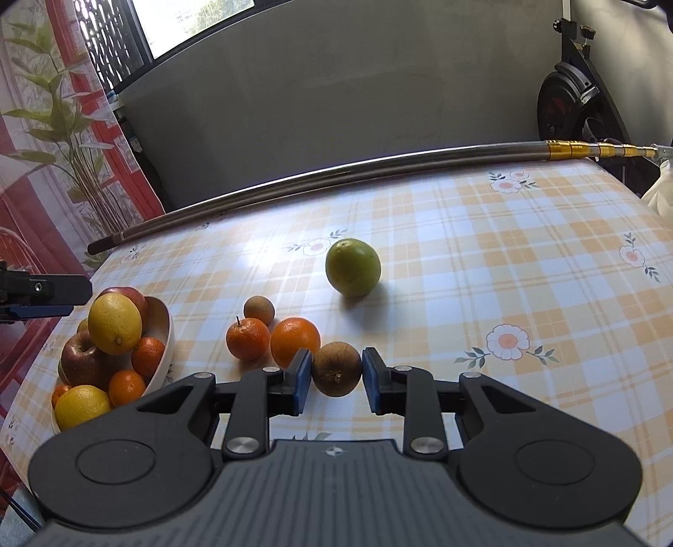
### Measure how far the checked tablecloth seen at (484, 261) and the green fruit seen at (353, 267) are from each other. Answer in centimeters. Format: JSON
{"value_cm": 11.6}

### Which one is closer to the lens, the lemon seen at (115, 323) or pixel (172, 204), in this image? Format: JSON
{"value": "lemon seen at (115, 323)"}

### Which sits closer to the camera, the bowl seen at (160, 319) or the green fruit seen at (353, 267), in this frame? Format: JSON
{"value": "green fruit"}

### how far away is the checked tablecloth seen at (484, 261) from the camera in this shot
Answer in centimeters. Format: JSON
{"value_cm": 25.1}

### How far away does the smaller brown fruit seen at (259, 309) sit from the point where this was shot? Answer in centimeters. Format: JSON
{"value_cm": 25.9}

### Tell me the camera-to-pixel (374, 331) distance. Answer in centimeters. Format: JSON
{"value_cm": 23.3}

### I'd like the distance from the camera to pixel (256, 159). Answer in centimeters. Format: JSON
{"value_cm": 146.4}

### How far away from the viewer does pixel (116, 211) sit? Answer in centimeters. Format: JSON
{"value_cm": 84.3}

